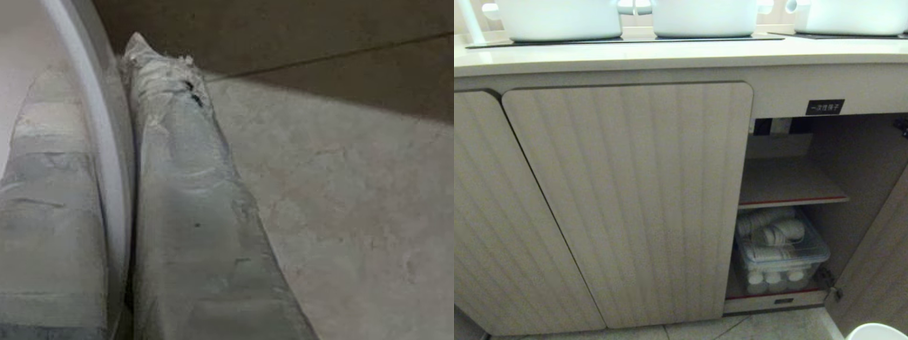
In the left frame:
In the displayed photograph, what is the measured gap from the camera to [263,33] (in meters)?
0.702

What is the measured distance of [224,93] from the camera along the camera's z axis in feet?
2.315

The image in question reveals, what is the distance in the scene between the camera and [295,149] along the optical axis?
0.720m

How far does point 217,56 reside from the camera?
0.706 metres

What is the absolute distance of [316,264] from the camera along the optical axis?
29.07 inches

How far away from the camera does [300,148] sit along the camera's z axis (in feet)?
2.358

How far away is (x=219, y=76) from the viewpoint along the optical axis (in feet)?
2.290

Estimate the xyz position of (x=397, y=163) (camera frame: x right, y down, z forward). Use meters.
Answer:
(0.143, -0.007, 0.717)

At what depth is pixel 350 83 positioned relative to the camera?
0.707m

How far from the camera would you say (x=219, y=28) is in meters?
0.702
